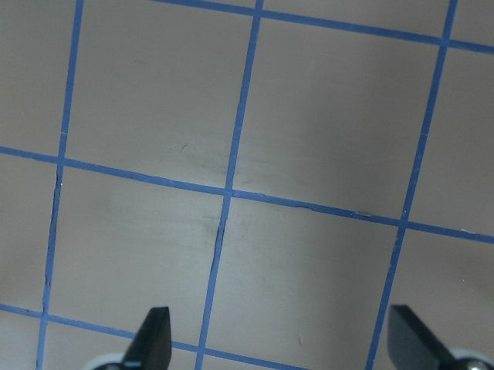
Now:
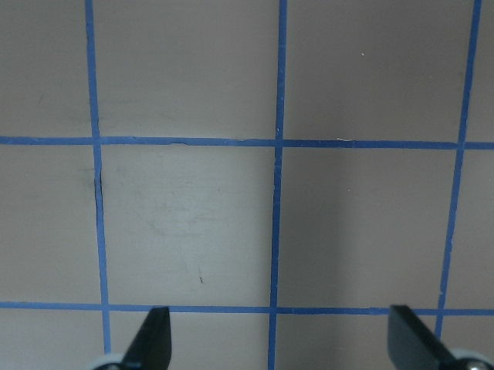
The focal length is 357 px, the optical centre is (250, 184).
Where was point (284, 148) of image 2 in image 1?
[407, 229]
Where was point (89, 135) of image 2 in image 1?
[222, 186]
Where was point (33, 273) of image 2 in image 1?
[140, 304]
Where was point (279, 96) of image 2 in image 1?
[411, 180]
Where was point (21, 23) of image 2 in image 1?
[181, 75]
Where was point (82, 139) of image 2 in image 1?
[215, 189]
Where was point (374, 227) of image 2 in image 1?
[482, 320]
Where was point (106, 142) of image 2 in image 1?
[237, 196]
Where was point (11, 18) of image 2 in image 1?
[173, 69]
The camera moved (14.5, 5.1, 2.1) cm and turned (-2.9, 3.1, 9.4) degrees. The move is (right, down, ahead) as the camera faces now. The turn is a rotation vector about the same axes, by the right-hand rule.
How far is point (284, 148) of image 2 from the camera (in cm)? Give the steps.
Same point in image 1: (407, 229)
Lens distortion: small
Without the rotation = (407, 229) rotated by (2.9, -3.1, -9.4) degrees = (388, 186)
Shift in x = 388 - 284 = 104 px
Pixels from centre = 388 - 250 = 138 px
Depth = (focal length * move right - pixels from centre * move ahead) / shift = (357 * 14.5 - 138 * 2.1) / 104 = (5176.5 - 289.8) / 104 = 4886.7 / 104 = 47.0 cm
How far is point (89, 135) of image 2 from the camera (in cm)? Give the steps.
Same point in image 1: (222, 186)
Lens distortion: small
Without the rotation = (222, 186) rotated by (2.9, -3.1, -9.4) degrees = (202, 174)
Shift in x = 202 - 89 = 113 px
Pixels from centre = 202 - 250 = -48 px
Depth = (focal length * move right - pixels from centre * move ahead) / shift = (357 * 14.5 - (-48) * 2.1) / 113 = (5176.5 - (-100.8)) / 113 = 5277.3 / 113 = 46.7 cm
